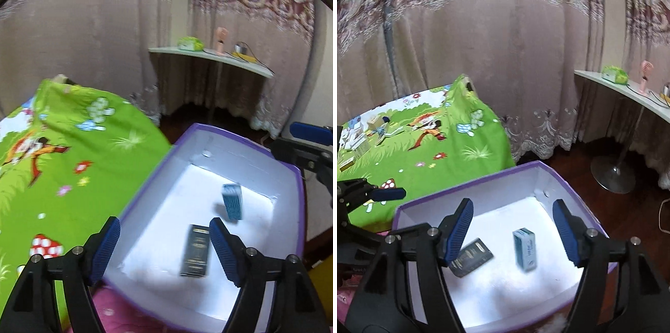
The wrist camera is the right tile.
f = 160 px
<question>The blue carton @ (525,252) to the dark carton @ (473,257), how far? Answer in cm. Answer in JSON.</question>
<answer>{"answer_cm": 9.5}</answer>
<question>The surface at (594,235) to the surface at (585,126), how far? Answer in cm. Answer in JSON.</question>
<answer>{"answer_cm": 124.1}</answer>
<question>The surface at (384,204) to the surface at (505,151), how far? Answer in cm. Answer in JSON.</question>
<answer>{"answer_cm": 29.1}</answer>
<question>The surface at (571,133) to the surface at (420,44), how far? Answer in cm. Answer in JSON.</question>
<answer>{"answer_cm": 108.4}</answer>
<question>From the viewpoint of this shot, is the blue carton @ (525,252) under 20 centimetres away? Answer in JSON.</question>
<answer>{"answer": false}</answer>
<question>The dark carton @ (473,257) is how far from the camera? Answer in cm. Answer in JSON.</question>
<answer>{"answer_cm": 24.8}</answer>
